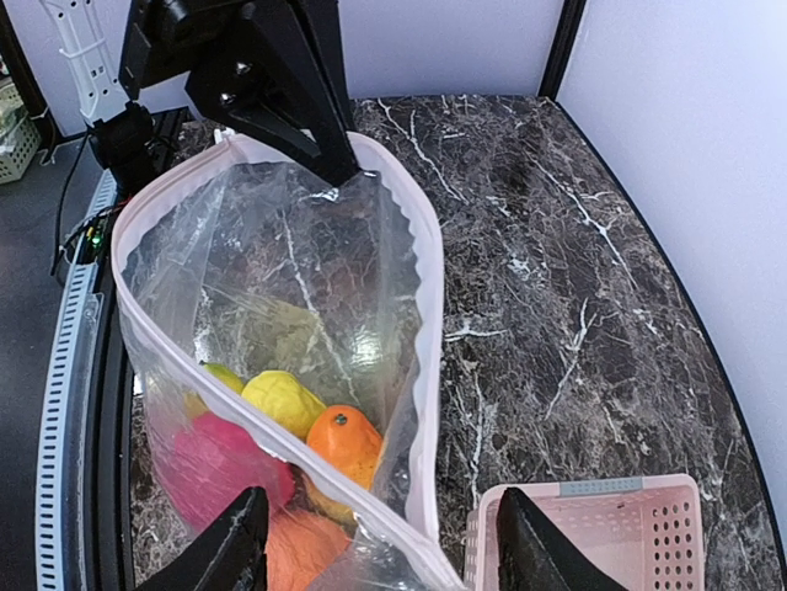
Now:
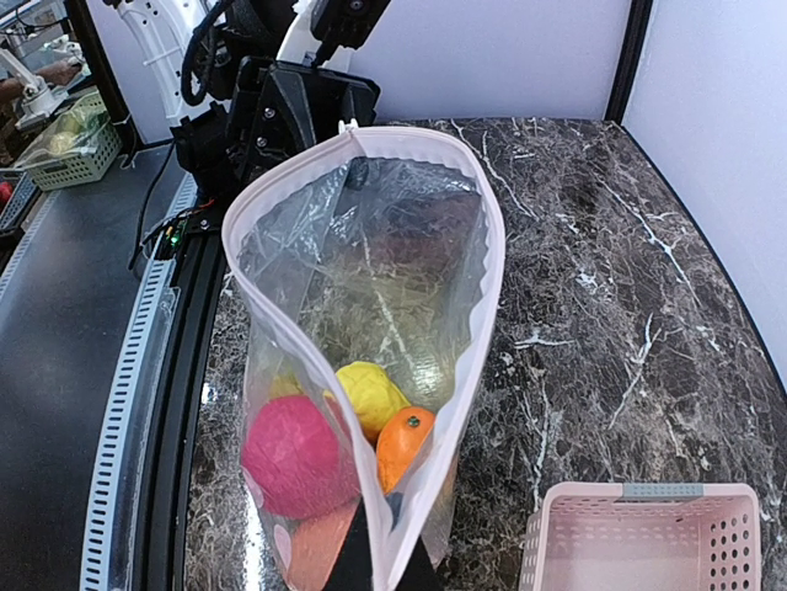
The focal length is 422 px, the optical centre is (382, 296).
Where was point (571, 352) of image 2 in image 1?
[503, 342]
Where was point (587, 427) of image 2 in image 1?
[522, 419]
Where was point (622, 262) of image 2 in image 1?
[556, 246]
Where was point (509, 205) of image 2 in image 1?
[438, 188]
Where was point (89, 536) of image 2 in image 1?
[40, 561]
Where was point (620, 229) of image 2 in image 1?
[553, 211]
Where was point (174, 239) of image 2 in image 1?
[95, 240]
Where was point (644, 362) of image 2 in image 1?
[580, 349]
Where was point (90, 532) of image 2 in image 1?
[41, 557]
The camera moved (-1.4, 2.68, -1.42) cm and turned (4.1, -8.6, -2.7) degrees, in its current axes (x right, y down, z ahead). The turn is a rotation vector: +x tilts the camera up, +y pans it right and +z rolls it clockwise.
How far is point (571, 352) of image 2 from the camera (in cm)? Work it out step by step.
Same point in image 1: (503, 342)
Lens distortion: too large to triangulate
Estimated depth ≈ 42.6 cm
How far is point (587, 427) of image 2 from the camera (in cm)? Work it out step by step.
Same point in image 1: (522, 419)
Lens distortion: too large to triangulate
Estimated depth ≈ 37.4 cm
